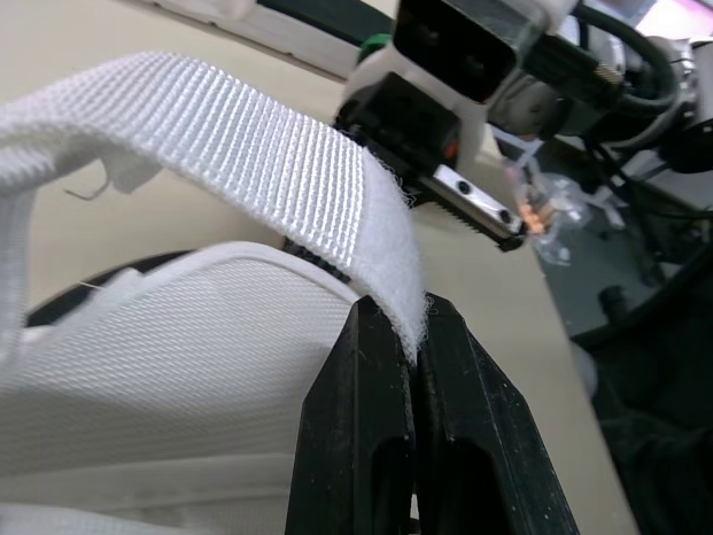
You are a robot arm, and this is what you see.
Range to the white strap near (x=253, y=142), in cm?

7.2

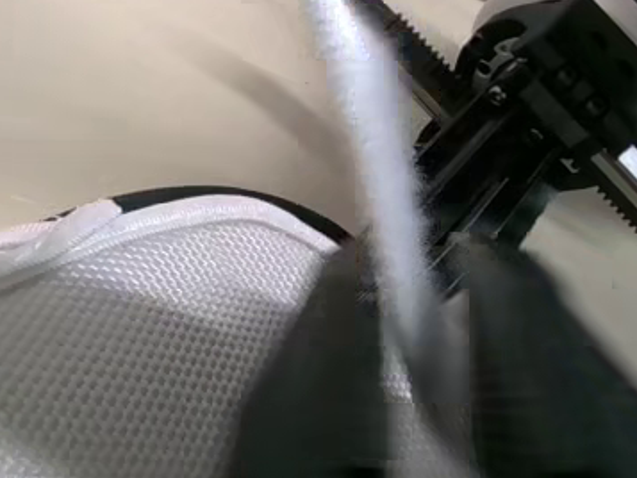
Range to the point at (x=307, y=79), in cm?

23.2

